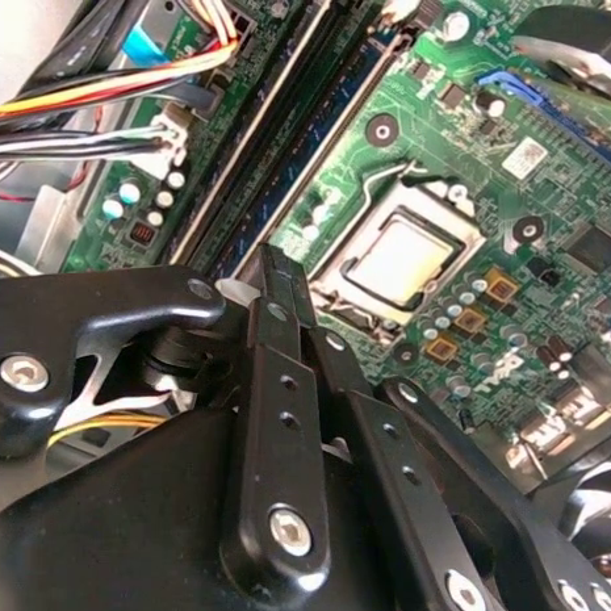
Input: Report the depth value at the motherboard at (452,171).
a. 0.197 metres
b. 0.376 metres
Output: a
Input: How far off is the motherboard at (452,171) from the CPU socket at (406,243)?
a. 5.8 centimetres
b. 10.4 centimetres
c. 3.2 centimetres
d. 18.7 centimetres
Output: c
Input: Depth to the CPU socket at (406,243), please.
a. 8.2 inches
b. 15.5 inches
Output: a
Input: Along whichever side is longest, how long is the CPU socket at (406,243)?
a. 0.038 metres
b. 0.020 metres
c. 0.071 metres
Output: c
